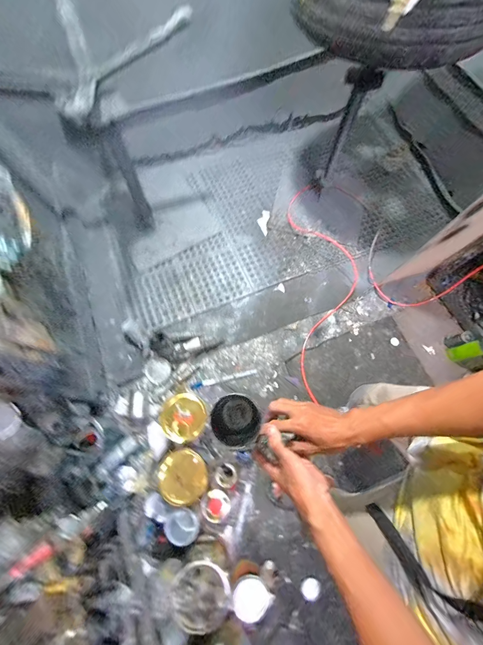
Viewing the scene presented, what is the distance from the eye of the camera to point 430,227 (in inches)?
56.92

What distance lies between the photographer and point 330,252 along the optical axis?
143.4 cm

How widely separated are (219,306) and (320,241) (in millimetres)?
667

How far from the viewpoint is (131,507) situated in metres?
0.956

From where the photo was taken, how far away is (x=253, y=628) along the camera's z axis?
2.942 ft

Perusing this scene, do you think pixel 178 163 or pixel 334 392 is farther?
pixel 178 163

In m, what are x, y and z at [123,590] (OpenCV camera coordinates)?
(-0.362, 0.819, 0.808)

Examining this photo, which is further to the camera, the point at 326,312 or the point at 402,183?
the point at 402,183

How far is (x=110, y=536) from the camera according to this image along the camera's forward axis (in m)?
0.852

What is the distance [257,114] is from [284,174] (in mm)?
406

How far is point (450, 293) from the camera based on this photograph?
1324 millimetres

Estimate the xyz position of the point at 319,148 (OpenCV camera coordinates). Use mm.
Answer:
(461, -1019, 1551)

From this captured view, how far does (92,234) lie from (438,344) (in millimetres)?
1790

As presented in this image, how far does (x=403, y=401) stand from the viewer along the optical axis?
1.295ft

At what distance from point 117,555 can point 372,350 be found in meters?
1.259

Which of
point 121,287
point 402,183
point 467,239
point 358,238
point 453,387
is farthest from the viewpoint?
point 402,183

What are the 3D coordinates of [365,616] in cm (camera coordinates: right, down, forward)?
(14.4, 34.1, 30.7)

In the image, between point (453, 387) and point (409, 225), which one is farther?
point (409, 225)

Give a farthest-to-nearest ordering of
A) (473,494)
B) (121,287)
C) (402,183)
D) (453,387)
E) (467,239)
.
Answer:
(402,183), (121,287), (467,239), (473,494), (453,387)

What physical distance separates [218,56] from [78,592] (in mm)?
2121

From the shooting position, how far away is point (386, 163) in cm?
164.6

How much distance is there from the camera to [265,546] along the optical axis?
97.7 cm

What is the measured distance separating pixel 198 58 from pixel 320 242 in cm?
116.1
